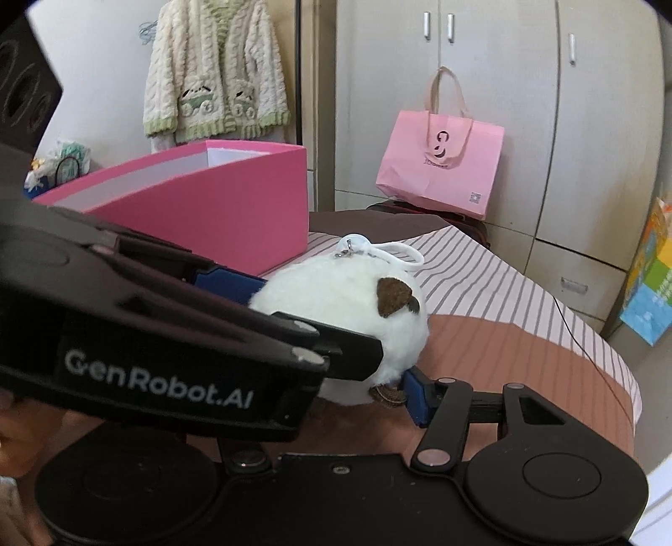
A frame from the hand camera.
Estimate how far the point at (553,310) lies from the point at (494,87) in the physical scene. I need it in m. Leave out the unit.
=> 0.740
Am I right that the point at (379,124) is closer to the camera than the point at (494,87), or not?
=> nope
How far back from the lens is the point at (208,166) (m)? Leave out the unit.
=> 0.384
